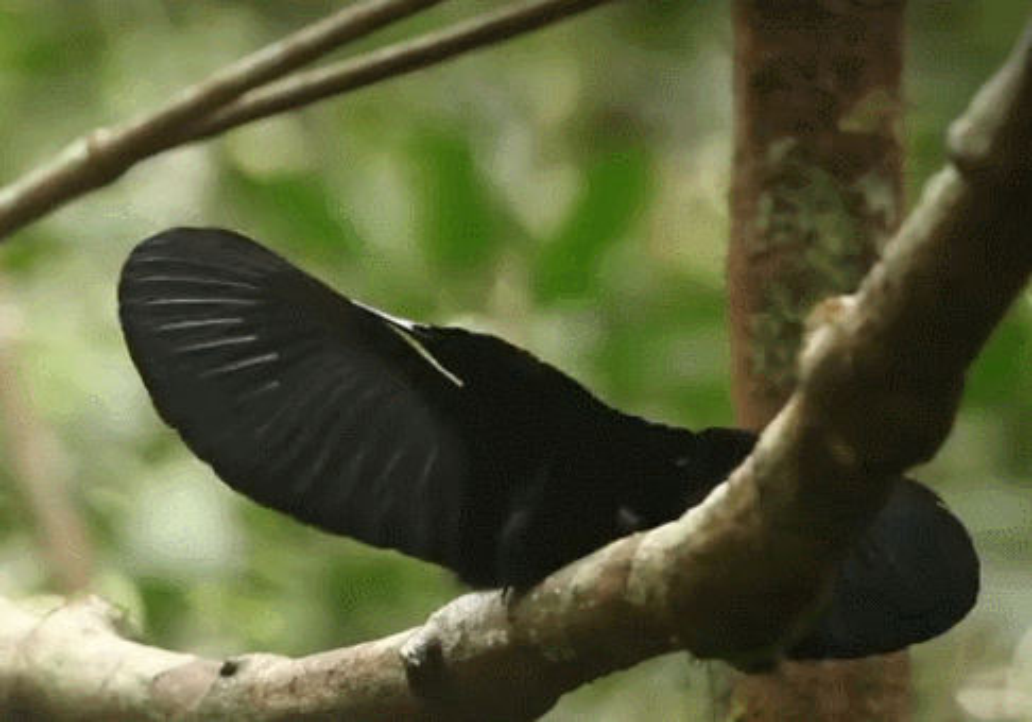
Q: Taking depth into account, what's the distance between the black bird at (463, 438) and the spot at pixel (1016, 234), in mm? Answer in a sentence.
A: Going straight from the black bird at (463, 438) to the spot at pixel (1016, 234) covers 263 mm.
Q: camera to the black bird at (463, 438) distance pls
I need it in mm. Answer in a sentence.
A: By my estimate, the black bird at (463, 438) is 855 mm from the camera.
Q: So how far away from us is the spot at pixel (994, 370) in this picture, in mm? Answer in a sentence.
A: The spot at pixel (994, 370) appears at a camera distance of 1132 mm.
